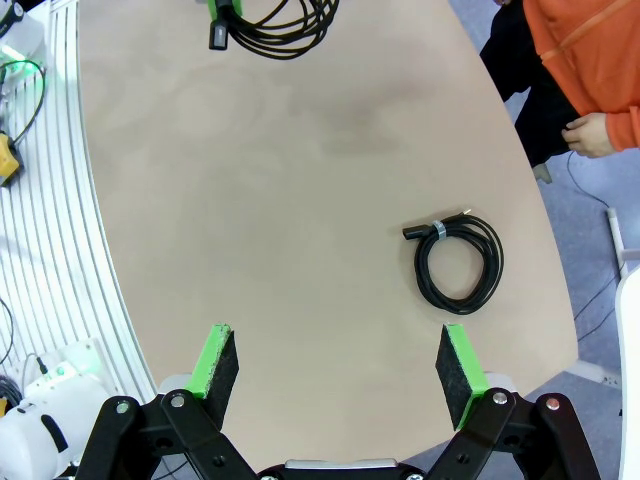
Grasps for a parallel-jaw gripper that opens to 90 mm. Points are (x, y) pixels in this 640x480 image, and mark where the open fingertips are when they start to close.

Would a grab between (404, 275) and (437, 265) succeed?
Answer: Yes

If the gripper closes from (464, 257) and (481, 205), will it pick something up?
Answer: Yes

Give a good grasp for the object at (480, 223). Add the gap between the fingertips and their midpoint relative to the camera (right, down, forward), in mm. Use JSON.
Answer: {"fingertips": [[457, 206], [459, 247]], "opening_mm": 55, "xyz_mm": [180, -28, 458]}

